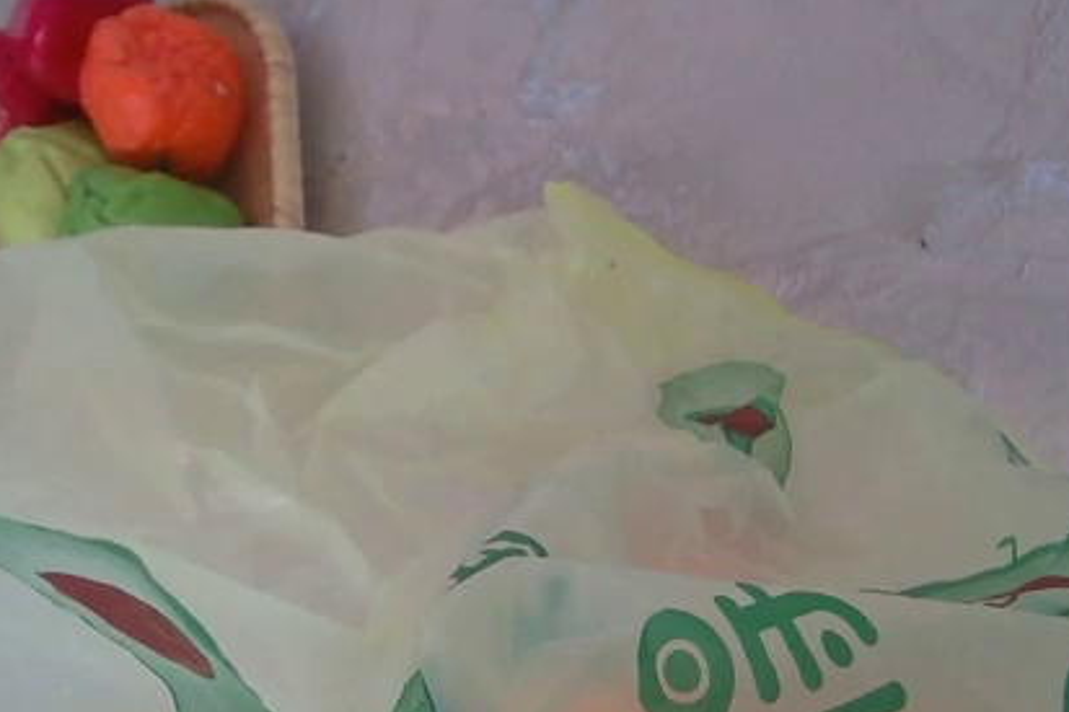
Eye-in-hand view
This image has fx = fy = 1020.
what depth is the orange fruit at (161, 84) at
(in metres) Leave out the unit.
0.366

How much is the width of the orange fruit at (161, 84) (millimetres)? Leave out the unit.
60

